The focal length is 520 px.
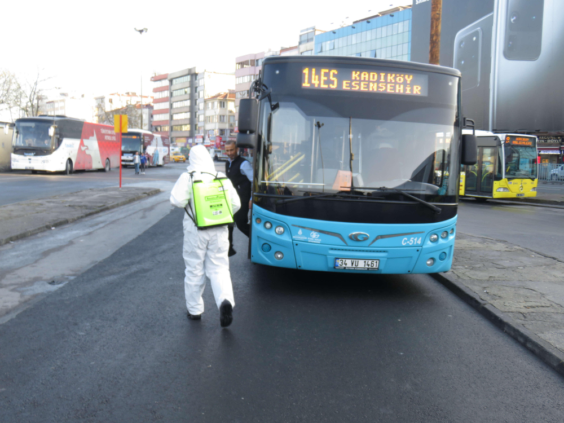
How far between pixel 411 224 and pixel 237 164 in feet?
9.72

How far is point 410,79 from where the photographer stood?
19.7 ft

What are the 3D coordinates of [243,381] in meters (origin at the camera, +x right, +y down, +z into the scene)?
(-0.26, 1.15, 3.53)

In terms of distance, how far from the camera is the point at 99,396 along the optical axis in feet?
10.7

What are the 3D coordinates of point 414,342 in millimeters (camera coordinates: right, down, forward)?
(1138, 1119, 4488)

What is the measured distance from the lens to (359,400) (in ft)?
10.8

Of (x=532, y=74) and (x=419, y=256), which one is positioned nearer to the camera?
(x=419, y=256)

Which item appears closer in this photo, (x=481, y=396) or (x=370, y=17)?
(x=481, y=396)

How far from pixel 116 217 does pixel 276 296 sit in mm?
8344

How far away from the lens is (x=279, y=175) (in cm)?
586

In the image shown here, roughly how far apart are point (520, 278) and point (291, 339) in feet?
12.6

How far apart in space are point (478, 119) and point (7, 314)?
39311 mm

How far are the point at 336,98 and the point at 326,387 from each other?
3.44 m

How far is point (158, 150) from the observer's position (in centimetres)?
5391

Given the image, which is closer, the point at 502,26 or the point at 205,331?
the point at 205,331

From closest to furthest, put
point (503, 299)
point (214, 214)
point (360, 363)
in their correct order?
point (360, 363) → point (214, 214) → point (503, 299)

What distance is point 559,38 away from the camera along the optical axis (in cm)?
3772

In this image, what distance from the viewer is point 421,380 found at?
12.0 feet

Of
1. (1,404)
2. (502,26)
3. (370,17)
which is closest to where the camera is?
(1,404)

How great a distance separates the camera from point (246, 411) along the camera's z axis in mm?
3102

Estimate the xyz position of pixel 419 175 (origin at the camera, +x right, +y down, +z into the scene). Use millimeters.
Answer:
(1524, -396, 5789)

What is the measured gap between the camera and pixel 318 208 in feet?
18.6

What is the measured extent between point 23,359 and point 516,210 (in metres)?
18.1
